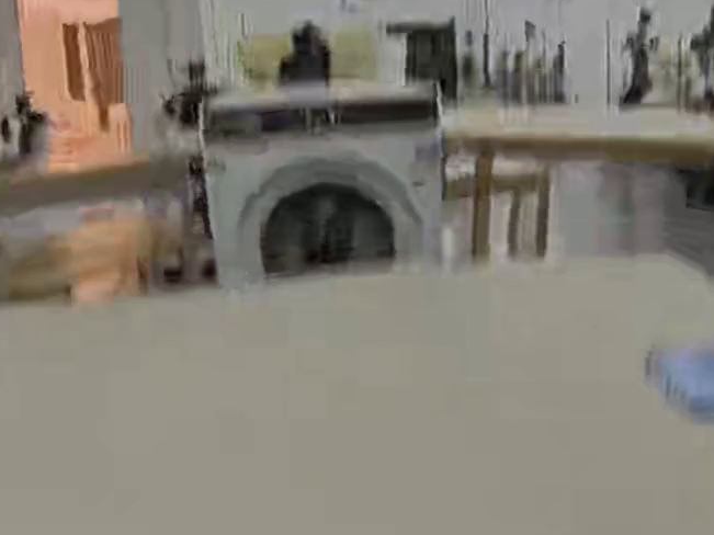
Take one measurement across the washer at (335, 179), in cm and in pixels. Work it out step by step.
Physical span ~ 58.2 cm
Endpoints: (206, 191), (441, 170)
Span in the image = sqrt((441 - 206)**2 + (191 - 170)**2) = 236 px
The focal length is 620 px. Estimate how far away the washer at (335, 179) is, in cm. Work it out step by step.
Depth = focal length * physical span / span in the image = 620 * 58.2 / 236 = 152.9 cm
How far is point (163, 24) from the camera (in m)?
5.49
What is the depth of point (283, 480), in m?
0.56
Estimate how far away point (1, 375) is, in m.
0.78
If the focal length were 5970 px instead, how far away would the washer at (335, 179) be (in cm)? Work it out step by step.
Depth = focal length * physical span / span in the image = 5970 * 58.2 / 236 = 1472.3 cm
